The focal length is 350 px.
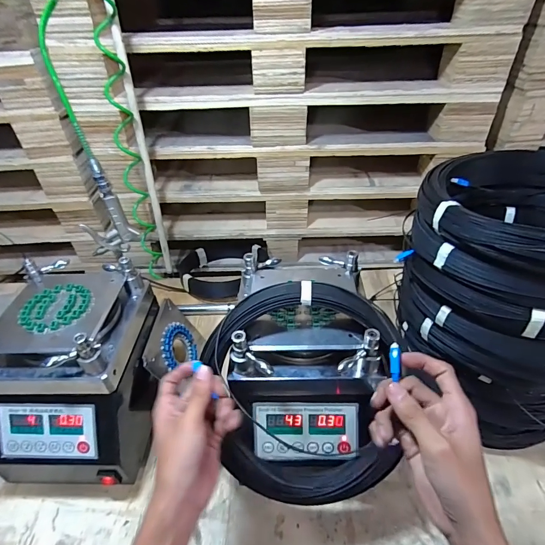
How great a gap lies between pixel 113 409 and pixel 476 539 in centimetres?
48.8

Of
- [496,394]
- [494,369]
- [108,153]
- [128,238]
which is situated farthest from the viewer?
[108,153]

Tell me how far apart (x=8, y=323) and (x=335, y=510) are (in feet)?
1.95

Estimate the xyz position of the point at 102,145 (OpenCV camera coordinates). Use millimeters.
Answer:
(-442, -330, 910)

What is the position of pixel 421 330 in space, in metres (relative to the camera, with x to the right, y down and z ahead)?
(0.235, 0.092, 0.555)

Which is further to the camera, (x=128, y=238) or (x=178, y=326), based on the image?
(x=178, y=326)

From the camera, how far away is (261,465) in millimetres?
511

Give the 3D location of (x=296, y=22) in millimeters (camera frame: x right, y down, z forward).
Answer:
(49, -521, 730)

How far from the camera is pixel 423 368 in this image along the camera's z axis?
1.166 feet

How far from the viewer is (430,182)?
1.748ft

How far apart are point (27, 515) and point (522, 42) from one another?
4.389 ft

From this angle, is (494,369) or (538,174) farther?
(538,174)

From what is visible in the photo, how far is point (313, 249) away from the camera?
3.727 feet

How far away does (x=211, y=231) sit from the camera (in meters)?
1.07

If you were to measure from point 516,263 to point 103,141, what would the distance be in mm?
930

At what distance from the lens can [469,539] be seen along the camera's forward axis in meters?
0.28

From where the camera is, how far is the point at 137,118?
2.621 feet

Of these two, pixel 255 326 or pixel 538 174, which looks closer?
pixel 255 326

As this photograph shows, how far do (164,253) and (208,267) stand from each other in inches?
6.45

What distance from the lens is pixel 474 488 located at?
0.29 metres

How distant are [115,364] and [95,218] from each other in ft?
2.37

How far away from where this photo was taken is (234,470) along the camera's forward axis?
50.7 centimetres

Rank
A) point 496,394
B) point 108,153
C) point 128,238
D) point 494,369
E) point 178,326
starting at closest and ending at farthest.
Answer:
point 494,369, point 496,394, point 128,238, point 178,326, point 108,153
